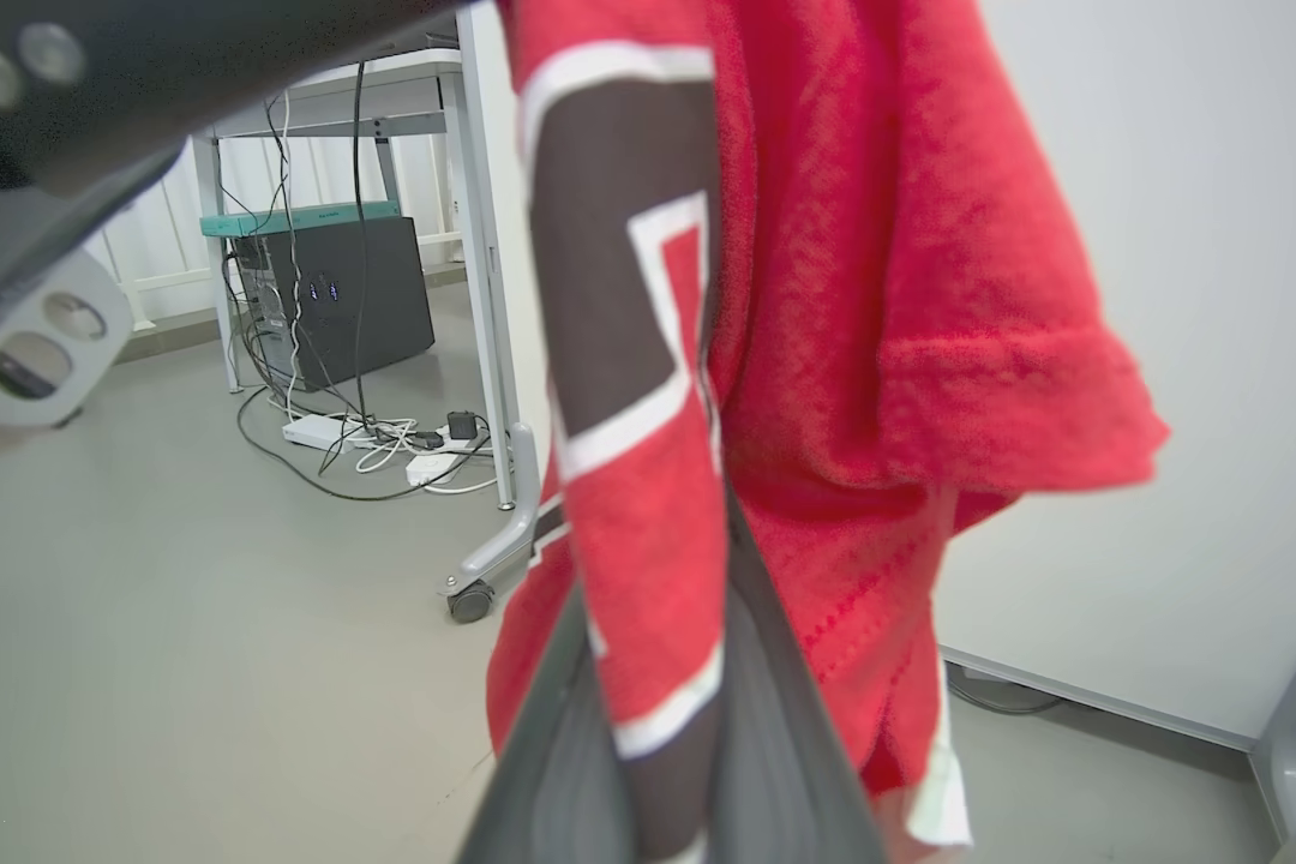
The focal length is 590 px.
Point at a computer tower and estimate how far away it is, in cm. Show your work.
Pixel: (393, 334)
Edge pixels: (250, 318), (424, 284)
Apparent size = √((424 - 250)² + (318 - 284)²) = 177 px
Real size ≈ 56.1 cm
Depth = focal length × real size / apparent size = 590 × 56.1 / 177 = 187.0 cm
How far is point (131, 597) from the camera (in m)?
0.92
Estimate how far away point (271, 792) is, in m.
0.62
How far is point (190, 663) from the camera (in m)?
0.80
